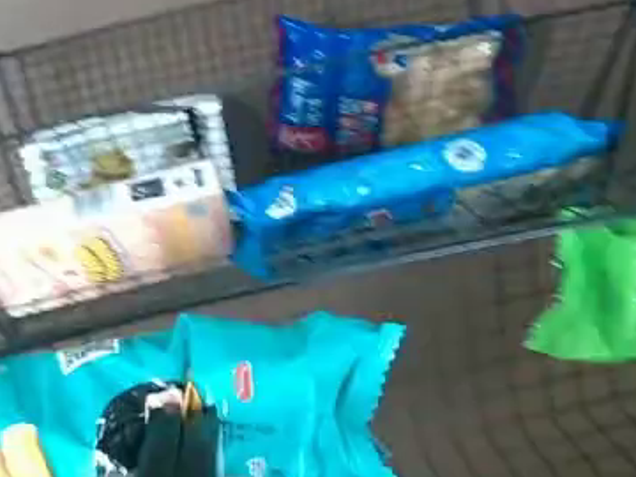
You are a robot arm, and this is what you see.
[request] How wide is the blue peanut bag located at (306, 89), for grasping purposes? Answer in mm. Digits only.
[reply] 46
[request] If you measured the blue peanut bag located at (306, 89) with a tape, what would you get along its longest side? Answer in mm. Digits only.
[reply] 99
